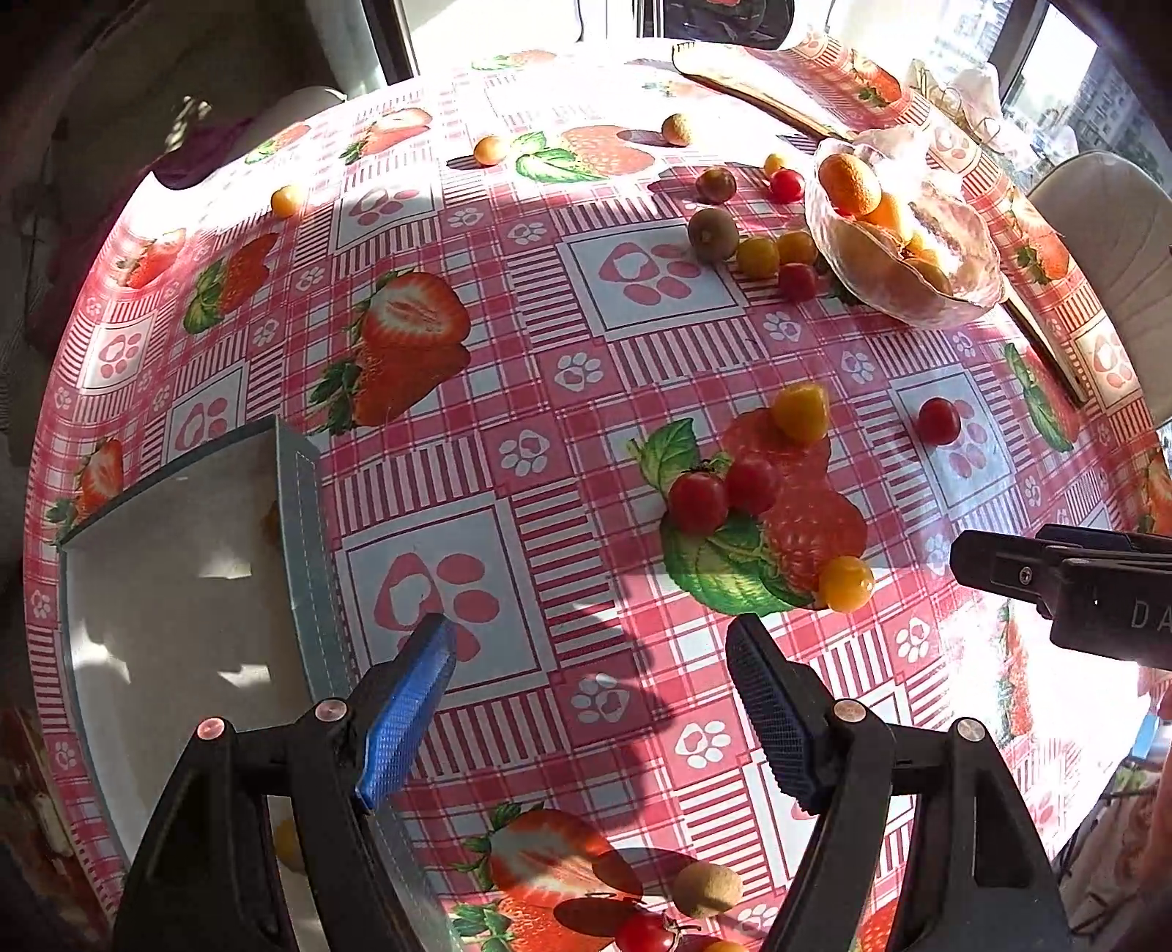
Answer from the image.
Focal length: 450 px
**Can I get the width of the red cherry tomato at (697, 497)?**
2.1 centimeters

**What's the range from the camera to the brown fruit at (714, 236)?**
18.2 centimeters

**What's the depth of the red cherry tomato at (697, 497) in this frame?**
14.9 centimeters

